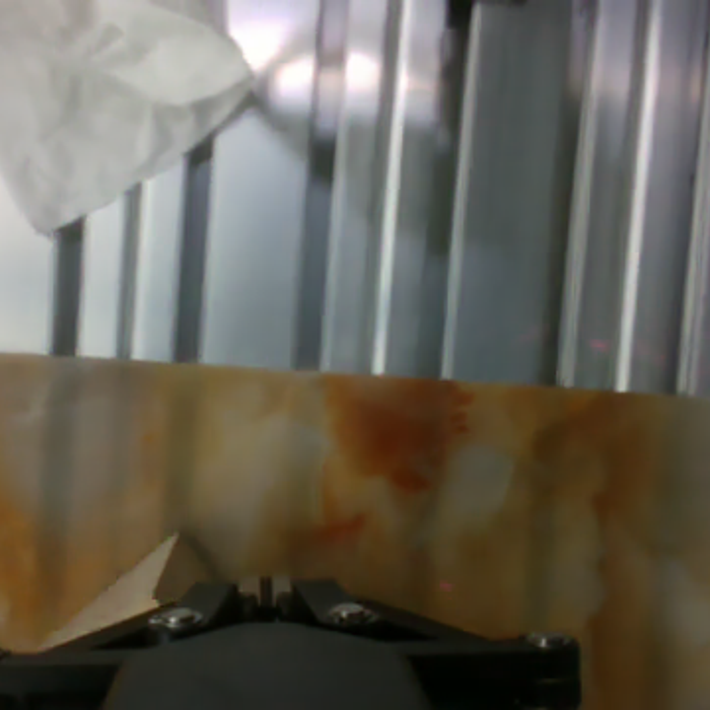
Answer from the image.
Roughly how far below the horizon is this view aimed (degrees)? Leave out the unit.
85
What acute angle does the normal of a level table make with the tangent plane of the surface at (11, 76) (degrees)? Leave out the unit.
82
